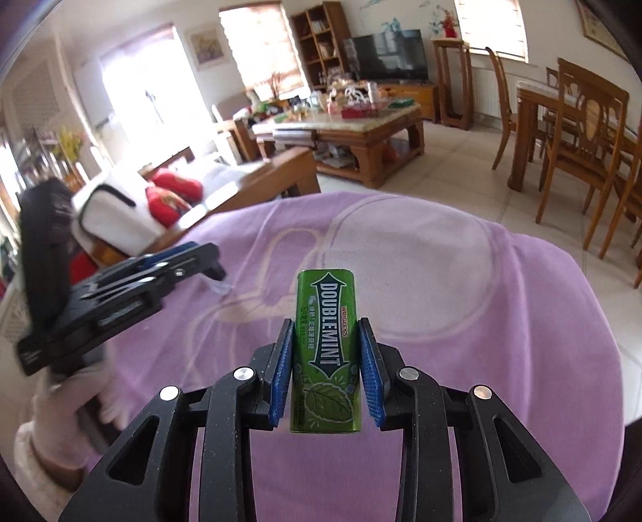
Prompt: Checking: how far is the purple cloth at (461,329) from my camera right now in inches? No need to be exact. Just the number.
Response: 6

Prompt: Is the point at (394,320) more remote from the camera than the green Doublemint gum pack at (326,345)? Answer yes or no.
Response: yes

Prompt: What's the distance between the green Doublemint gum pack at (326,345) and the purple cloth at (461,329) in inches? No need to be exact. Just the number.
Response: 4

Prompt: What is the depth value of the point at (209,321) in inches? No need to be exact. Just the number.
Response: 8

